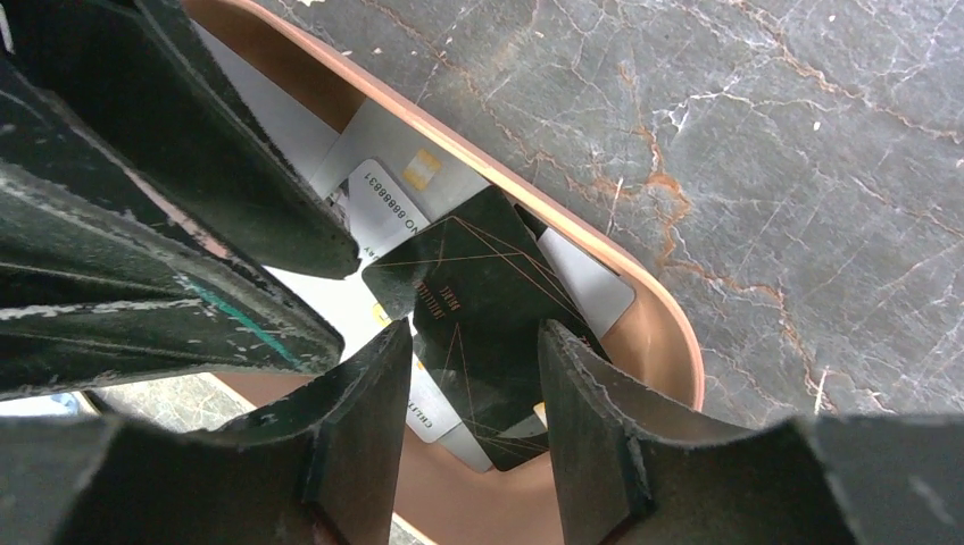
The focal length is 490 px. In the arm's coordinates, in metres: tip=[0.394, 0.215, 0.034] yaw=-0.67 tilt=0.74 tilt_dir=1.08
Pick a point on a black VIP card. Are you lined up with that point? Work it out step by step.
Black VIP card: pixel (466, 275)
Going straight down, the gripper lands at: (478, 323)
Gap right in the picture ≈ -0.004 m
Gap up in the picture ≈ 0.015 m
Picture right, in the arm's axes = (cos(yaw), sin(yaw)) = (cos(-0.67), sin(-0.67)) = (0.784, -0.621)
Picture up, in the arm's axes = (-sin(yaw), cos(yaw)) = (0.621, 0.784)
Move = gap right * picture right + gap up * picture up = -0.004 * (0.784, -0.621) + 0.015 * (0.621, 0.784) = (0.006, 0.014) m
Target = tip + move = (0.394, 0.215) + (0.006, 0.014) = (0.400, 0.229) m
Length of the move = sqrt(0.006^2 + 0.014^2) = 0.015 m
Lined up (within 0.02 m)? 0.015 < 0.02, so yes
